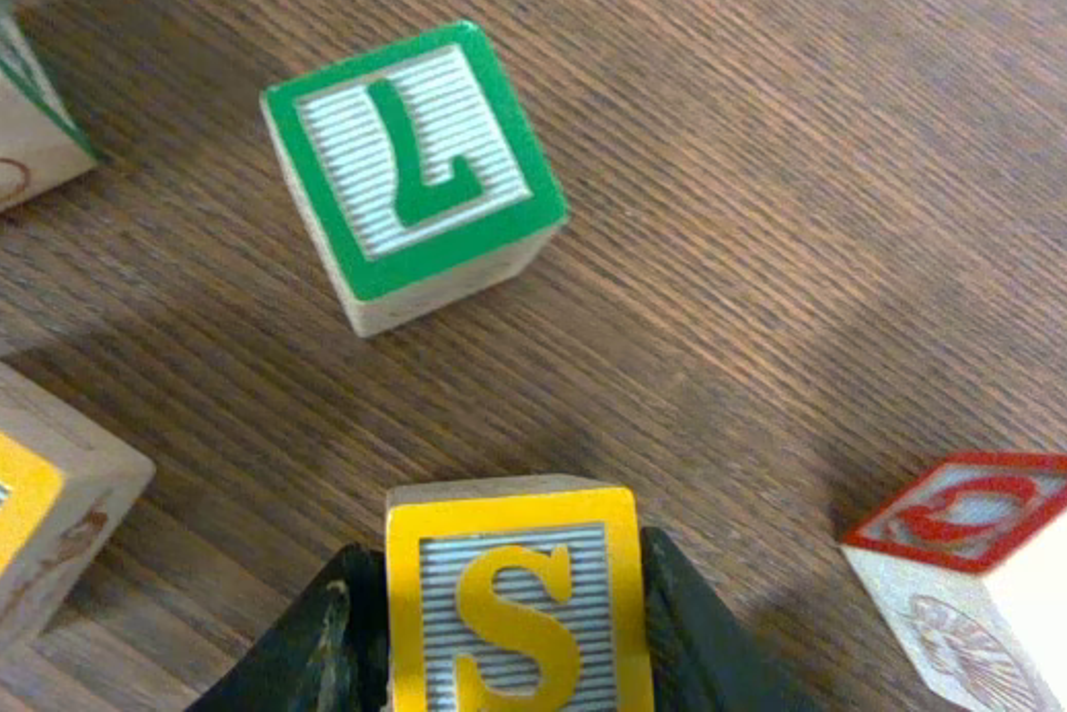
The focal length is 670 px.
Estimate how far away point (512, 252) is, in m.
0.095
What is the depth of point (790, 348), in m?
0.128
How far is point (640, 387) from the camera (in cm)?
12.2
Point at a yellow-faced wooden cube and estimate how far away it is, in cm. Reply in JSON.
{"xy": [510, 548], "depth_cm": 8.0}
